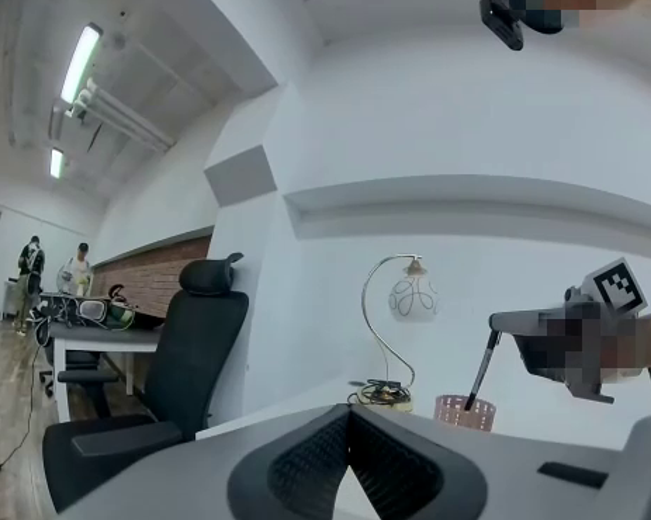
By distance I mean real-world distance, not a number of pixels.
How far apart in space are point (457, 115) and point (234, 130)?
1042mm

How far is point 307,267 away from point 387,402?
2.160ft

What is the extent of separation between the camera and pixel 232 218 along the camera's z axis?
1014 millimetres

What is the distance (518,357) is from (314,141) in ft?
4.013

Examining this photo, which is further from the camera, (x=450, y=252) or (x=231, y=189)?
(x=231, y=189)

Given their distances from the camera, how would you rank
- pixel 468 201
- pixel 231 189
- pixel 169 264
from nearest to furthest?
pixel 468 201, pixel 231 189, pixel 169 264

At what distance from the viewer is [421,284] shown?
0.483 meters

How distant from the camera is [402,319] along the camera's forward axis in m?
0.485

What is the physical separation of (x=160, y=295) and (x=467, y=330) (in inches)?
82.76

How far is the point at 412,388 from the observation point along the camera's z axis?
0.612 meters

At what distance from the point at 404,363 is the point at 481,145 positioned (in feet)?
2.772

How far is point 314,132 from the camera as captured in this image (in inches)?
39.55

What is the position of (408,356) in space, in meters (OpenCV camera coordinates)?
(0.291, 0.335, 0.658)

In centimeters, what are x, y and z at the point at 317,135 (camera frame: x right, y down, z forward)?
(-4.8, -60.5, 98.7)

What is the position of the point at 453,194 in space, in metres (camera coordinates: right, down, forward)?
(0.478, -0.265, 0.727)

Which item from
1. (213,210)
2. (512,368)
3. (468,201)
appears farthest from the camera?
(213,210)

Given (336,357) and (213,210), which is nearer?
(336,357)

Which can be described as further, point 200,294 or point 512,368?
point 200,294

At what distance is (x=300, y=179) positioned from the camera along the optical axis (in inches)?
36.44

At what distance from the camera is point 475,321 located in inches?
23.41

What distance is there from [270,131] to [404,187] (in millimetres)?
608

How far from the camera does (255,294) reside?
788mm

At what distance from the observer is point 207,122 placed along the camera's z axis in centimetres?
193.1
